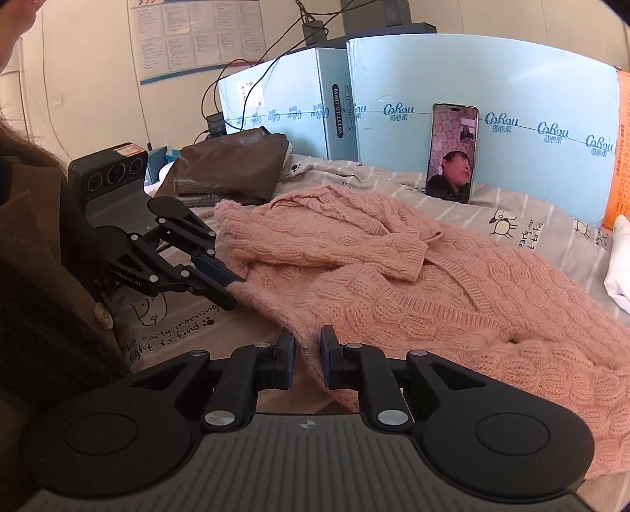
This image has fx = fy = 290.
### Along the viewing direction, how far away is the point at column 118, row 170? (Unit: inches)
9.1

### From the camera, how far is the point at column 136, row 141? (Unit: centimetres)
179.3

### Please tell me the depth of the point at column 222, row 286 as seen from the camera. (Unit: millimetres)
245

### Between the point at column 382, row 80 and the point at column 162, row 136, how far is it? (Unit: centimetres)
204.5

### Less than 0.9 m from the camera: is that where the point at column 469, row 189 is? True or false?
True.

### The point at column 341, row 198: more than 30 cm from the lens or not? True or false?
True.

